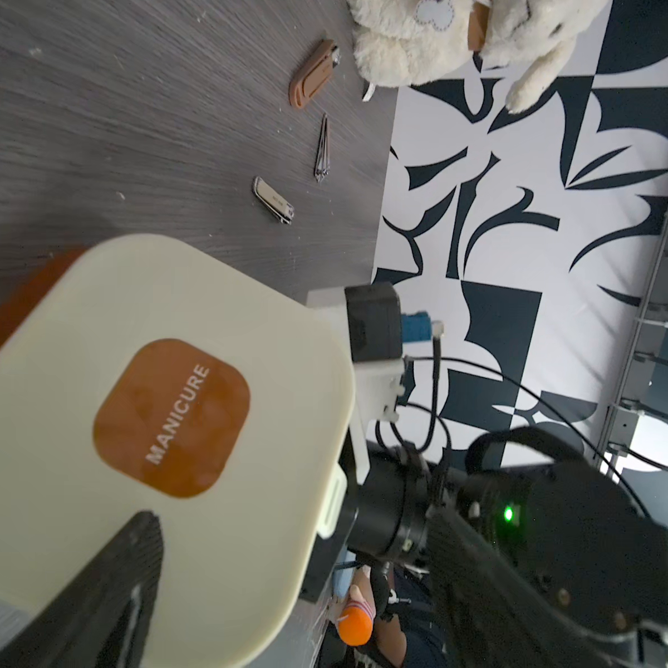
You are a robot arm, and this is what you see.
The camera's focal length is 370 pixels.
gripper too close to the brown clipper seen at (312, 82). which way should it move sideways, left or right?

left

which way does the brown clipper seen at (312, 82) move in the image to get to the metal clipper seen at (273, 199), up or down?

down

